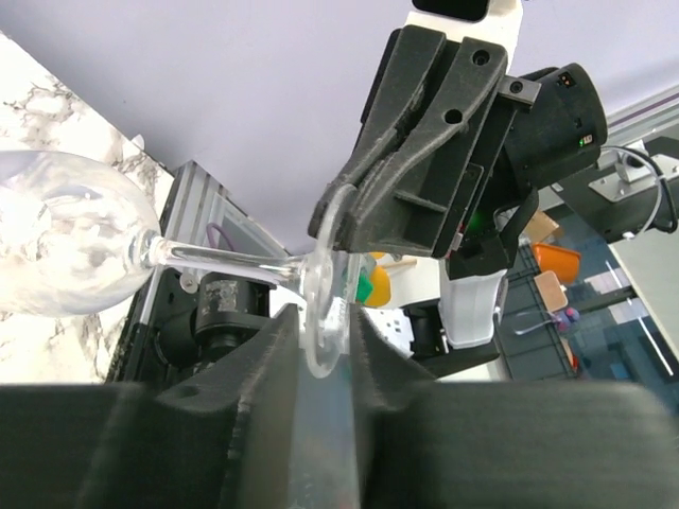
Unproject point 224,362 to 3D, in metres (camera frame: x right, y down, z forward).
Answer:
(-0.026, 0.023, 0.092)

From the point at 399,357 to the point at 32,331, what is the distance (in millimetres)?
404

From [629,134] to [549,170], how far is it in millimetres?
473

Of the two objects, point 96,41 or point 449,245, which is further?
point 96,41

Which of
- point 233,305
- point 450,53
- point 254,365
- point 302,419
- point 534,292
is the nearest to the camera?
point 254,365

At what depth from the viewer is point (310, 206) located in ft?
2.471

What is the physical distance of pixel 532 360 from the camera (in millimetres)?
2136

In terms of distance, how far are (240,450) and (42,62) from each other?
0.633 meters

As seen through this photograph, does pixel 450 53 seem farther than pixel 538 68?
No

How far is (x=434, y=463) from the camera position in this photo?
1.28 inches

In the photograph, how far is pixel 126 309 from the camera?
465 mm

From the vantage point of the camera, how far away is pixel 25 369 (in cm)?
35.3

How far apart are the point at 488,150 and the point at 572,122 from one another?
3.56 inches

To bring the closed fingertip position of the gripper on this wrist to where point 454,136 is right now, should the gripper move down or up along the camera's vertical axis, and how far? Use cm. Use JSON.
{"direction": "up", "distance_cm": 7.6}

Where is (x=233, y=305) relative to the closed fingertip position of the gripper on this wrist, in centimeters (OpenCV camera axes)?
(-10.2, 2.7, 26.4)

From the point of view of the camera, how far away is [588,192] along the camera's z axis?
71.2 centimetres

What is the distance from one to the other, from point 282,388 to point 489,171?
0.153 metres

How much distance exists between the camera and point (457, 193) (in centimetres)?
20.0

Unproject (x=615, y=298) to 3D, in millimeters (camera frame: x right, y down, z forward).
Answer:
(1611, 229, 2431)

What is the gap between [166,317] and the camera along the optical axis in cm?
49.6

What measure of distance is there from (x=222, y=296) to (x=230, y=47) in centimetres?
32.8

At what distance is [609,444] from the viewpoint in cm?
3.1

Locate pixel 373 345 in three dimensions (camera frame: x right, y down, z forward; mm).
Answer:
(8, 21, 102)

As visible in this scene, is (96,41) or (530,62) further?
(530,62)

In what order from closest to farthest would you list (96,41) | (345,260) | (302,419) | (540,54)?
(345,260)
(96,41)
(540,54)
(302,419)

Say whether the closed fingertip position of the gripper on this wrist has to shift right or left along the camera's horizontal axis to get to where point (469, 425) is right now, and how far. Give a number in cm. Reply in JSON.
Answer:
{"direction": "right", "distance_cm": 1.6}

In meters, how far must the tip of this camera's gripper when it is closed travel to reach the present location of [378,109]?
0.091
